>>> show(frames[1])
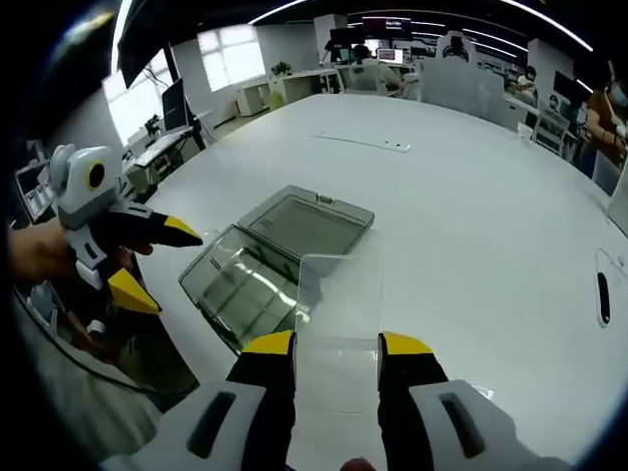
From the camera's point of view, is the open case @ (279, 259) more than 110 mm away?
Yes

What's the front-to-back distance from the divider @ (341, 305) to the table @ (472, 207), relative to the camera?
I'd say 178 mm.

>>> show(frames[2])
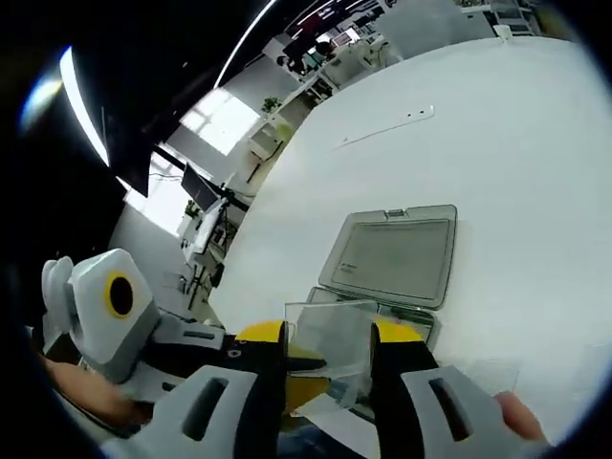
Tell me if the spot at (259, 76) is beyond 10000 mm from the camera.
No

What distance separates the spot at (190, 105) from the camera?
Somewhere near 3393 mm.

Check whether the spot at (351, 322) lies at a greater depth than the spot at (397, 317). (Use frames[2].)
No

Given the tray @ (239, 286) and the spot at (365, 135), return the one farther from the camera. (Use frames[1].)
The spot at (365, 135) sits farther back.

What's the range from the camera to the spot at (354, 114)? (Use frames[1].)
About 687 mm from the camera.

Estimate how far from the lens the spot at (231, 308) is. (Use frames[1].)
Somewhere near 252 mm.

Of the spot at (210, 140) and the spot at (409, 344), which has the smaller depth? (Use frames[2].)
The spot at (409, 344).

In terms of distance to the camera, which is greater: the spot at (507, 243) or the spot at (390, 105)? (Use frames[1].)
The spot at (390, 105) is the more distant one.

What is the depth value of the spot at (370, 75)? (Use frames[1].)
The spot at (370, 75) sits about 1640 mm away.

